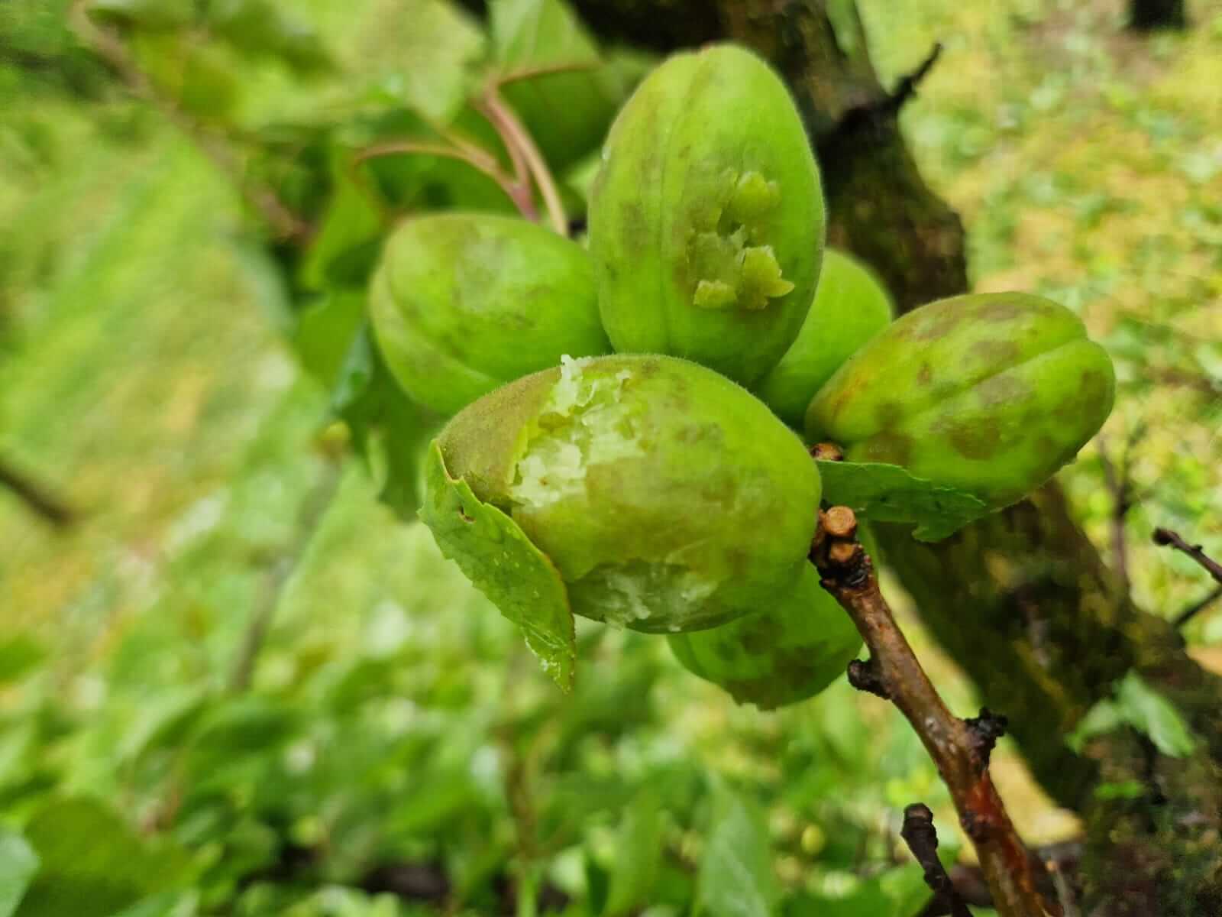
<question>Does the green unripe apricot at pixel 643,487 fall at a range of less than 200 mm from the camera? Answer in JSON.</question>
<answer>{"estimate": true}</answer>
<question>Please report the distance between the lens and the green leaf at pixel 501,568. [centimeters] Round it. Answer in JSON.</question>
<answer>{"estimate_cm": 14}</answer>
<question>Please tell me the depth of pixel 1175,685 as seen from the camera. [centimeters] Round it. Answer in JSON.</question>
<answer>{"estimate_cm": 18}</answer>
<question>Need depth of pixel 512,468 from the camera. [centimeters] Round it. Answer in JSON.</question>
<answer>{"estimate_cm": 13}</answer>
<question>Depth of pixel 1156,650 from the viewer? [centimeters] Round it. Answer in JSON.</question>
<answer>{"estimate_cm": 19}</answer>
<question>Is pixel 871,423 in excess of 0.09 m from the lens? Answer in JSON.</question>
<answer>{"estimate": true}</answer>
